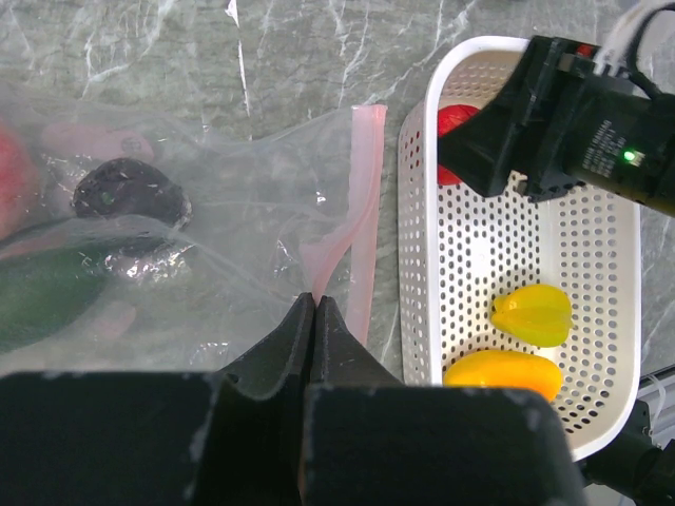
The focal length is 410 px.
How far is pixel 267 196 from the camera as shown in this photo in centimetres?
34.1

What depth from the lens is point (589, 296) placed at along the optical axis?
429mm

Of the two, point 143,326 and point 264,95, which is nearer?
point 143,326

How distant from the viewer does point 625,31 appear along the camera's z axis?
0.763 feet

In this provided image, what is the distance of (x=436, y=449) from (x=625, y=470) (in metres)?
0.540

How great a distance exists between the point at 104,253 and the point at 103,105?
0.349 feet

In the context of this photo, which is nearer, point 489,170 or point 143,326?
point 489,170

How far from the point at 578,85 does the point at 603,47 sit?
1.11 inches

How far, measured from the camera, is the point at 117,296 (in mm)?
298

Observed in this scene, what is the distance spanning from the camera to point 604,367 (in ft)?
1.338

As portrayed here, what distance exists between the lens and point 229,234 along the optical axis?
0.329 metres

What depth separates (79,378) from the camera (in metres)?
0.034

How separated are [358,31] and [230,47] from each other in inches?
4.70

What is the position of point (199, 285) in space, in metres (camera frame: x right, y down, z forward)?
(-0.106, 0.023, 0.320)

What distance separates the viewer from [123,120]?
0.299m

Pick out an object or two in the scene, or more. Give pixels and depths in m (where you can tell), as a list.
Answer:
- white basket (409,221): 0.342 m
- pale pink zipper (366,179)
- clear zip-top bag (222,201)
- dark avocado (129,195): 0.300 m

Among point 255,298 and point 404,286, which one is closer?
point 255,298

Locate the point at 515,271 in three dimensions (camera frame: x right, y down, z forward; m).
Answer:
(0.190, 0.017, 0.437)
